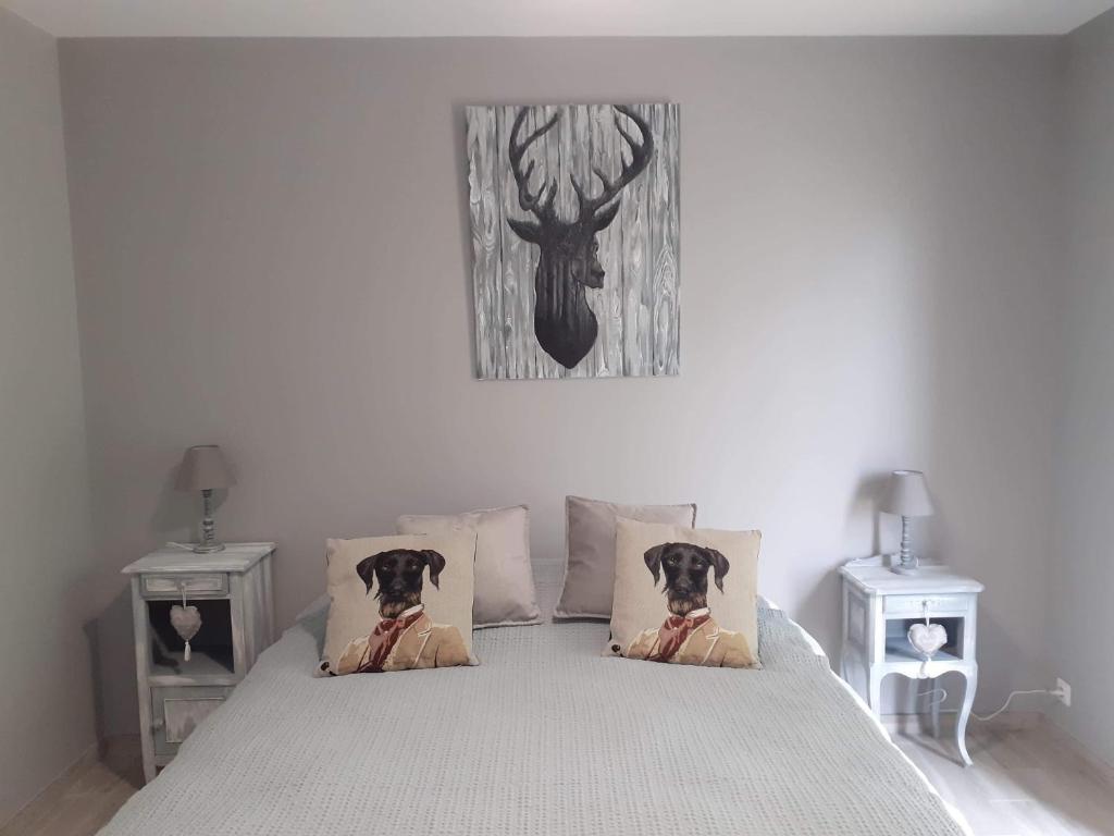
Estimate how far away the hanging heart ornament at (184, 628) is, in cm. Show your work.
Edges: (171, 606), (190, 658)
Real size ≈ 20.0 cm
Size in pixels = √((190 − 171)² + (658 − 606)²) = 55 px
Focal length ≈ 810 px
Depth = focal length × real size / size in pixels = 810 × 20.0 / 55 = 294.5 cm
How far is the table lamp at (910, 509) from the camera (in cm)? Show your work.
Edges: (898, 469), (917, 568)
Real size ≈ 37.3 cm
Size in pixels = √((917 − 898)² + (568 − 469)²) = 101 px
Depth = focal length × real size / size in pixels = 810 × 37.3 / 101 = 299.1 cm
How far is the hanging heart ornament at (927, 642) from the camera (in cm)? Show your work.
Edges: (907, 637), (947, 638)
Real size ≈ 14.6 cm
Size in pixels = √((947 − 907)² + (638 − 637)²) = 40 px
Depth = focal length × real size / size in pixels = 810 × 14.6 / 40 = 295.6 cm
